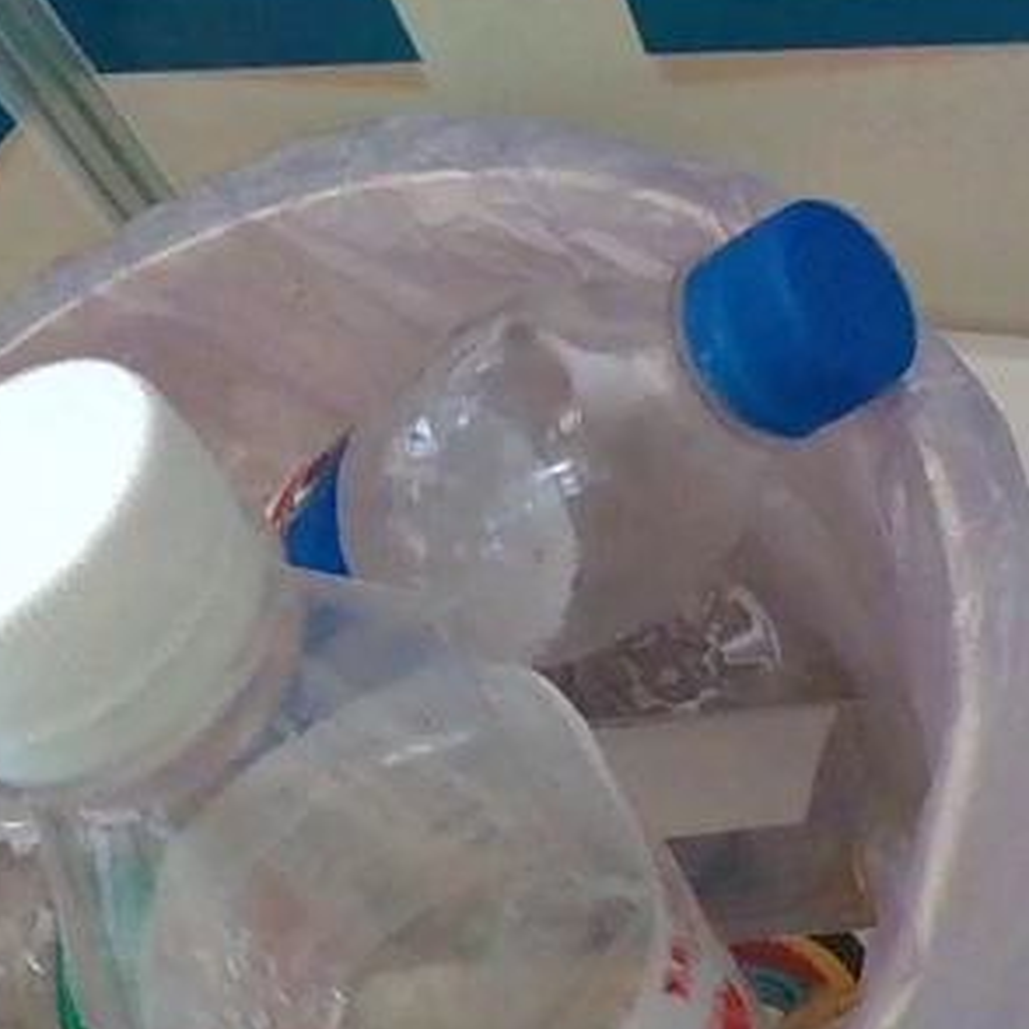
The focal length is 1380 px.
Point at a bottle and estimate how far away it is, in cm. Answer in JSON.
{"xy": [561, 477], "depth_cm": 21.7}
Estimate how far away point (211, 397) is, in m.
0.336
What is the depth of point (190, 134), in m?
0.812
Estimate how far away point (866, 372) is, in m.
0.193
